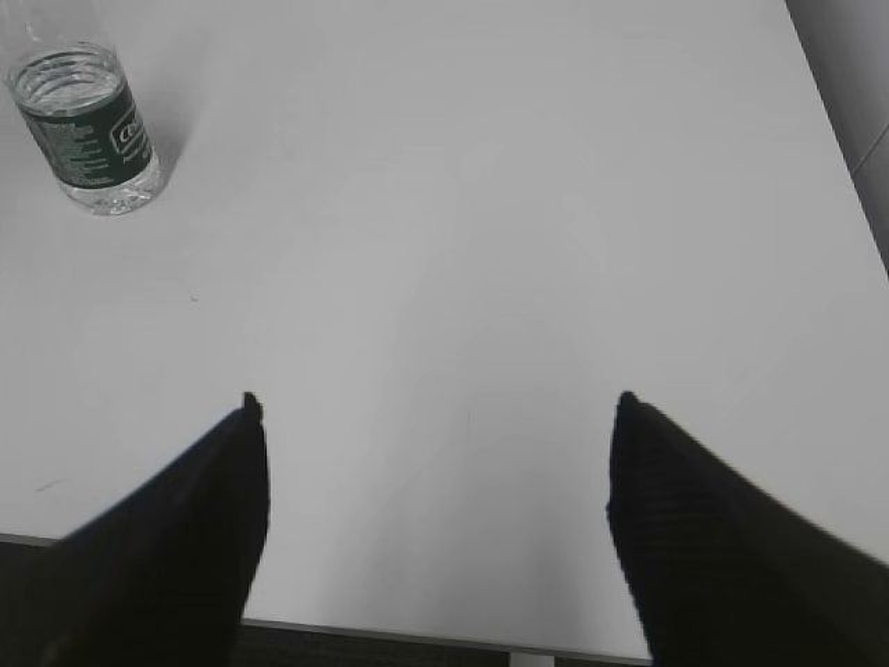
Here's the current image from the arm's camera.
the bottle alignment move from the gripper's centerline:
18.8 cm to the left, 3.7 cm up
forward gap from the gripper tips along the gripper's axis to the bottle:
27.6 cm
